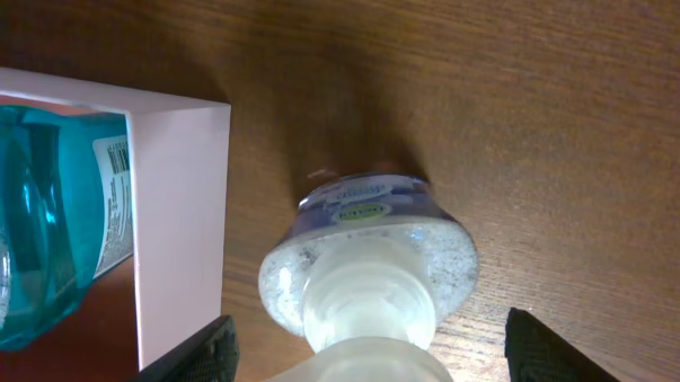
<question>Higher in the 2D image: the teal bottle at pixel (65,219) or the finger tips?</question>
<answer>the teal bottle at pixel (65,219)</answer>
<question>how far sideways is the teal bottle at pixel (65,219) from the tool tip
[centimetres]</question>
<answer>left by 9.7 centimetres</answer>
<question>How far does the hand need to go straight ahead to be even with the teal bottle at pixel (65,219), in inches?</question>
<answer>1.4 inches</answer>
